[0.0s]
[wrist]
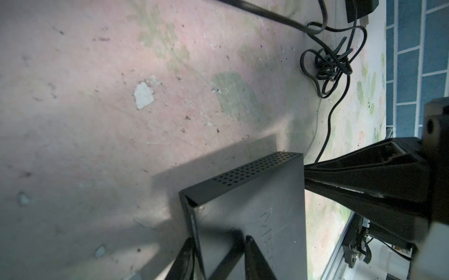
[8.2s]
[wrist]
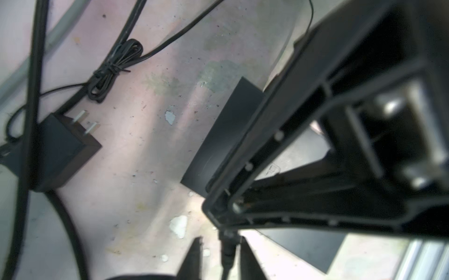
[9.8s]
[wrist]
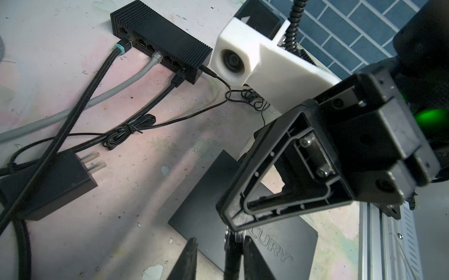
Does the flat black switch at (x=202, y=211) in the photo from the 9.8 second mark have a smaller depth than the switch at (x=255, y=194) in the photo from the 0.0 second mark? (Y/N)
N.

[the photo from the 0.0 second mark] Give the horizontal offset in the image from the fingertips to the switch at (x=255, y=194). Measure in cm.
Right: 2.6 centimetres.

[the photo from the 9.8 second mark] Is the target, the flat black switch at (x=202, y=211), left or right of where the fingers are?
Left.

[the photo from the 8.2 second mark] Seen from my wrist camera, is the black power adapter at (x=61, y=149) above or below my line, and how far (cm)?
Up: 3.4 centimetres.

